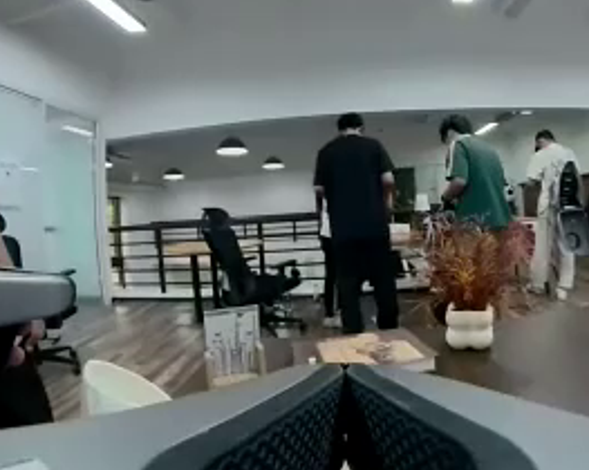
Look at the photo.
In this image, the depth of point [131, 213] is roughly 17.0 ft.
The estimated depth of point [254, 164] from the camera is 16.0 ft.
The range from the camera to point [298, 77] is 11.8 ft.
